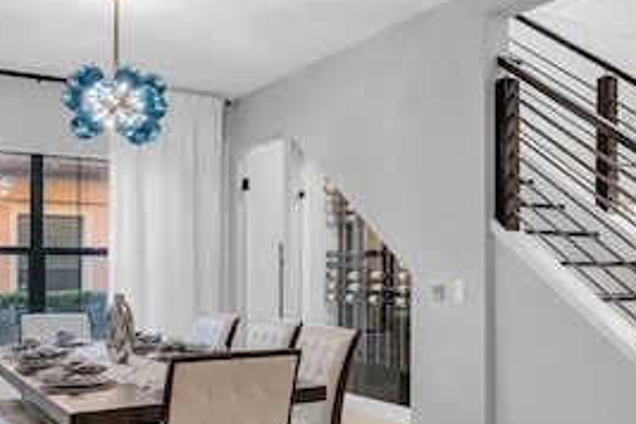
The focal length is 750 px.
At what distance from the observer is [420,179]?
4.20 metres

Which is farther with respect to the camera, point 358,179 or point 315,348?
point 358,179

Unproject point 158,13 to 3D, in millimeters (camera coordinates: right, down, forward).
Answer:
(-885, -1077, 4234)

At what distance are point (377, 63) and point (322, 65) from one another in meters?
0.63

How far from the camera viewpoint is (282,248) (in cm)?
649

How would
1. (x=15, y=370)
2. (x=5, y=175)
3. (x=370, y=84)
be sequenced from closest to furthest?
1. (x=15, y=370)
2. (x=370, y=84)
3. (x=5, y=175)

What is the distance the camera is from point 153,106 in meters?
3.78

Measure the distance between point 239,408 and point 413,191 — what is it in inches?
78.7

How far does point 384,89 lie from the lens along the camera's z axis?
4.54m

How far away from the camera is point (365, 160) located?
4667 millimetres

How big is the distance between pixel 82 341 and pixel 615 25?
571 cm

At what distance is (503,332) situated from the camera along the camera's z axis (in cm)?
366

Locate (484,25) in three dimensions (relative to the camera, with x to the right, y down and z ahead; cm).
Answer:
(81, -90, 383)

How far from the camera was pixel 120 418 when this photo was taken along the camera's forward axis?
2.57 m

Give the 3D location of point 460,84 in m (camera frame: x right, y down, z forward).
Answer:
(0.72, -0.63, 3.96)

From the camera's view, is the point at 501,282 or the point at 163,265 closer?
the point at 501,282

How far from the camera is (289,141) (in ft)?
18.4

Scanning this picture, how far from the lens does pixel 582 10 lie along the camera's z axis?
23.1ft

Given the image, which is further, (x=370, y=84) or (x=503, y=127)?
(x=370, y=84)

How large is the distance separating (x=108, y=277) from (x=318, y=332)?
8.40 feet

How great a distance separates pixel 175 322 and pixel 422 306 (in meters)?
2.36

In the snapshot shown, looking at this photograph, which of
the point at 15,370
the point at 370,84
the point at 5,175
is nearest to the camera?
the point at 15,370

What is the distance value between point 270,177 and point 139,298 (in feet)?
5.47
